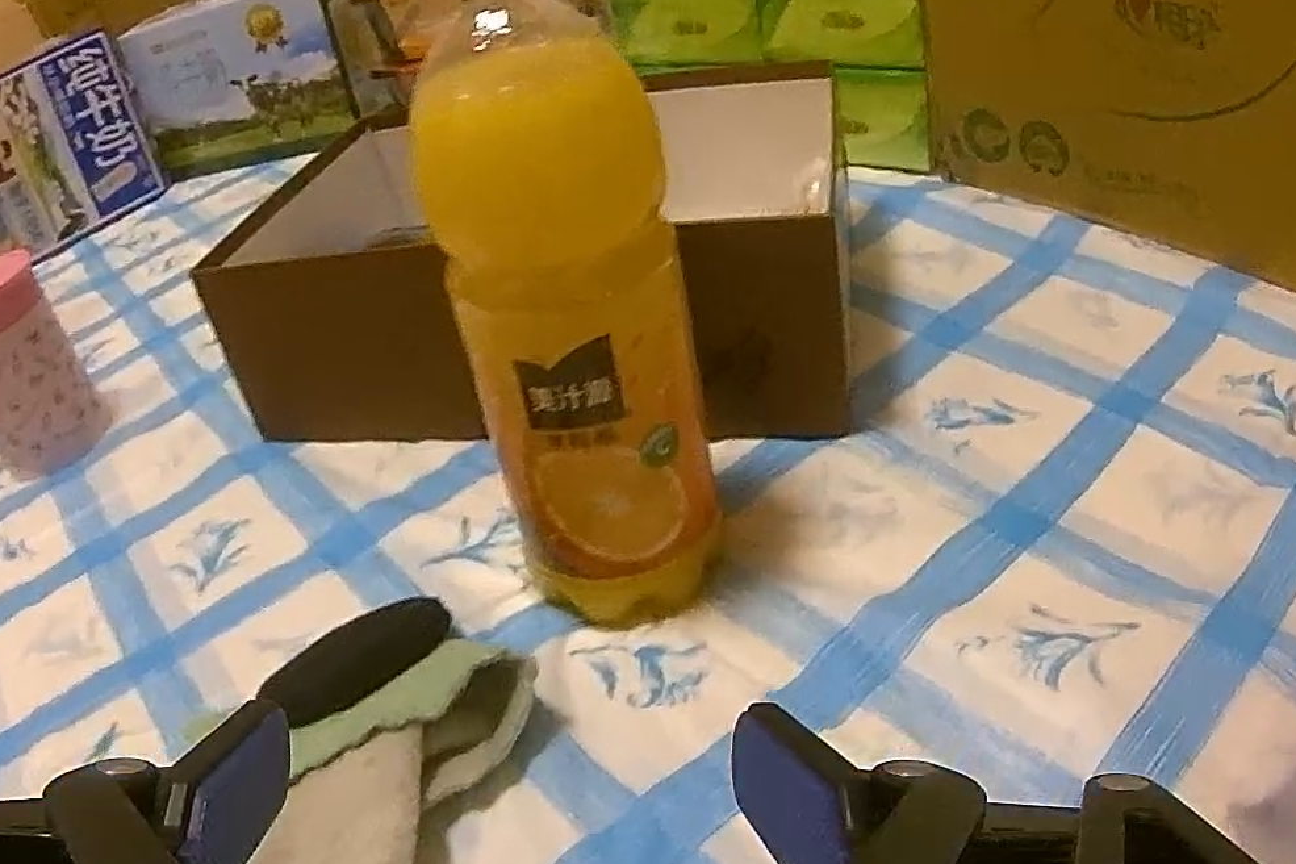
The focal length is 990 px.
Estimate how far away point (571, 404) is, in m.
0.344
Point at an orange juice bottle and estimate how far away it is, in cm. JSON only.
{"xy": [539, 166], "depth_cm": 30.0}
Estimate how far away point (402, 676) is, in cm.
36.5
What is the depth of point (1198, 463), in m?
0.378
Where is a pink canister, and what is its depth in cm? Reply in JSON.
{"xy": [13, 362], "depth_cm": 58.3}
